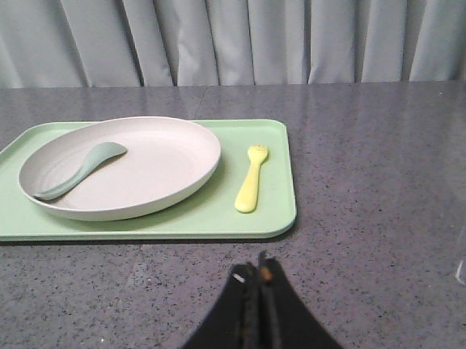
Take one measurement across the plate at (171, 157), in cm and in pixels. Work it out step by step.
Physical size ≈ 21.6 cm
Edges: (19, 185), (220, 152)
Size in pixels = √((220 - 19)² + (185 - 152)²) = 204 px
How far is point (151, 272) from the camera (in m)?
0.347
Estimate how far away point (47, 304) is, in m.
0.322
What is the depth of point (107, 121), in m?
0.551
